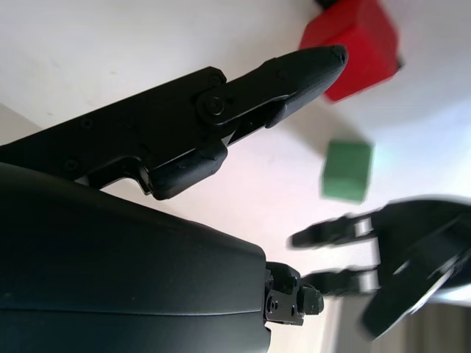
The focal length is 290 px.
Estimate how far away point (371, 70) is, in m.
0.182
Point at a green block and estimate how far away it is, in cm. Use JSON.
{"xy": [347, 170], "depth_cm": 29.3}
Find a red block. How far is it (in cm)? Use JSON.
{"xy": [353, 48], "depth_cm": 17.3}
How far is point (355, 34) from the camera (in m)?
0.166
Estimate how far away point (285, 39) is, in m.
0.235
